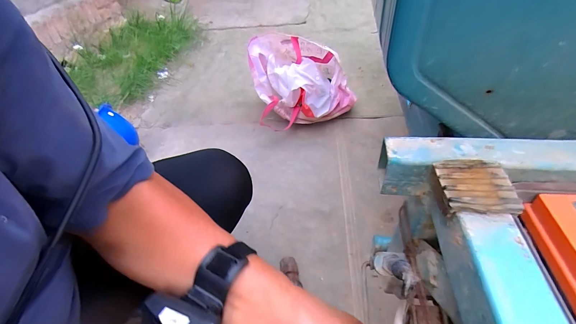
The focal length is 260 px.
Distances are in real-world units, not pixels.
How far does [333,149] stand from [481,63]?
655 millimetres

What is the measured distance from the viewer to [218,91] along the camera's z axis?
135.4cm

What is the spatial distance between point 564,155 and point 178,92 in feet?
4.350

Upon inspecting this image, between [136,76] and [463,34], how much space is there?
144.8 centimetres

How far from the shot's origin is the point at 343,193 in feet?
2.478

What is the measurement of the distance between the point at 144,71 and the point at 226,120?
54.4cm

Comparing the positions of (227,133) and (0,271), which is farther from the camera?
(227,133)

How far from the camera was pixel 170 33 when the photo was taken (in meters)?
1.644

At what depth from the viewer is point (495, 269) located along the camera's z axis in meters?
0.132

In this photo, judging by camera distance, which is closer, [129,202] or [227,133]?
[129,202]

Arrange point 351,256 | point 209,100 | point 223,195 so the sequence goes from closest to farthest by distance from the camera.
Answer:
point 223,195
point 351,256
point 209,100

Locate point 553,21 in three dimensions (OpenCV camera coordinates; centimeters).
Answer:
(18.4, -9.7, 18.3)

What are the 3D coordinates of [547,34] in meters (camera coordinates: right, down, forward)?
(0.184, -0.090, 0.187)

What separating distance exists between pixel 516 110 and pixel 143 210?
1.133 feet

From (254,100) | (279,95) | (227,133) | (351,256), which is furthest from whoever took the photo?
(254,100)

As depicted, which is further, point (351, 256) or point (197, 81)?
point (197, 81)

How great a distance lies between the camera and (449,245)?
16.5 cm

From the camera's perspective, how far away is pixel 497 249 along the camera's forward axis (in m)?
0.139

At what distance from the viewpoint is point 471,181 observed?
16.5 centimetres

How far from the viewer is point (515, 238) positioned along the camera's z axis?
0.463ft

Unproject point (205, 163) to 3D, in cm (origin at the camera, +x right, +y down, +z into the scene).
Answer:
(-13.6, 0.3, 43.5)

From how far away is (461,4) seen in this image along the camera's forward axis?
0.187 metres

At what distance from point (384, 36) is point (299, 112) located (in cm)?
69.1
